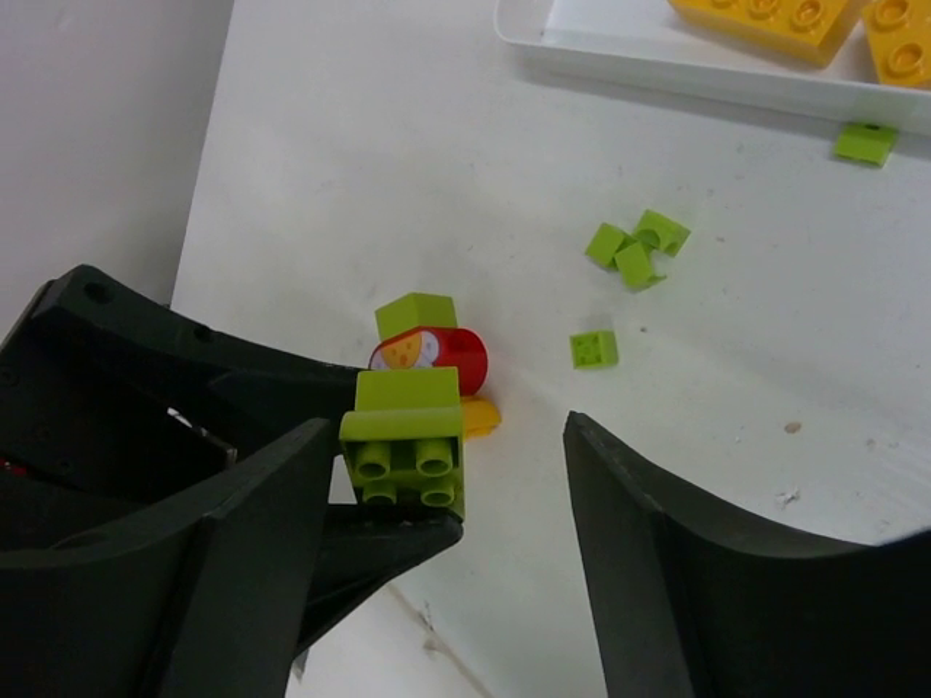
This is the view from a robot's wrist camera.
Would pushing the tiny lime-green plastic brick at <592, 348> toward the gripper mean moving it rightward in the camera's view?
no
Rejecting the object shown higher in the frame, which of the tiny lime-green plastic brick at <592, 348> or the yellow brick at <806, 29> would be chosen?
the tiny lime-green plastic brick
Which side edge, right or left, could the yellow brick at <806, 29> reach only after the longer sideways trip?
left
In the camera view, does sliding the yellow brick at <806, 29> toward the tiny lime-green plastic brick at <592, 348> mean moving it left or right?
left
